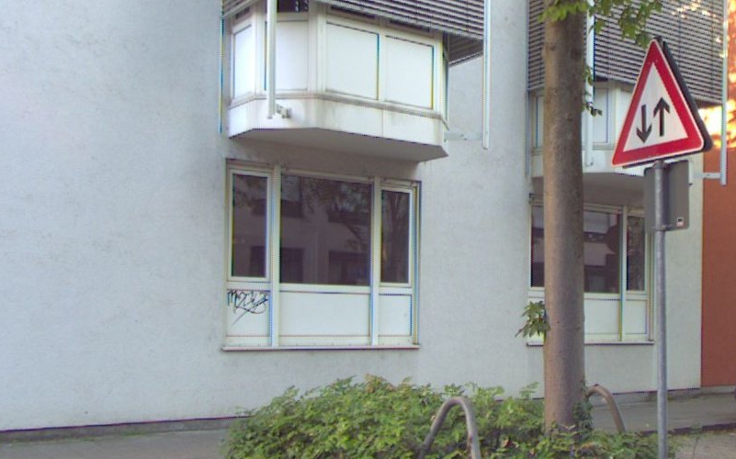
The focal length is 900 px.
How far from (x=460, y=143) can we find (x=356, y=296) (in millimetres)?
2611

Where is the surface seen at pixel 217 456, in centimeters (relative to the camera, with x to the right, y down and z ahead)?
(-126, 183, 759)

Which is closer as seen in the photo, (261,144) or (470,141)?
(261,144)

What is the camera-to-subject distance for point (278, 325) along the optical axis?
1107cm

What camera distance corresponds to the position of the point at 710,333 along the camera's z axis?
15760mm

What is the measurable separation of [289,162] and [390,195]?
331 centimetres

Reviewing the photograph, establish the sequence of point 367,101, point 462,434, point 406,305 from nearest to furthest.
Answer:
point 462,434
point 367,101
point 406,305

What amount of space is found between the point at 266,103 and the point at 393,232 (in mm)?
4914

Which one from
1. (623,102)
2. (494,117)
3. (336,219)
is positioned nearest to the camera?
(623,102)

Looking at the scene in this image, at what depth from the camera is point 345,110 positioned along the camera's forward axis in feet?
33.6

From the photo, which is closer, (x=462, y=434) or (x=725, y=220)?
(x=462, y=434)

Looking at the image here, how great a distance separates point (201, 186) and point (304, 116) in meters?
1.49

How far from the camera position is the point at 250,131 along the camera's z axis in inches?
428

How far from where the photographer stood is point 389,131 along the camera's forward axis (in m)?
10.5

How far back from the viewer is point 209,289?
1054 cm

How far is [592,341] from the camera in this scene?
13782 millimetres

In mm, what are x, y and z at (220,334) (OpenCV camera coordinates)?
(-1698, 1184, 10657)

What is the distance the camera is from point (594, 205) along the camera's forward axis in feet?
45.9

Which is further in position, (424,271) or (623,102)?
(424,271)

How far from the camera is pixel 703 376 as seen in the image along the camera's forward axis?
51.2 ft

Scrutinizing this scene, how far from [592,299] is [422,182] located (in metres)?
3.71

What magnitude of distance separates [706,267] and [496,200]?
5220 mm

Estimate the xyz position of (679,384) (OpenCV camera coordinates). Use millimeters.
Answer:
(5312, 2521, 14906)
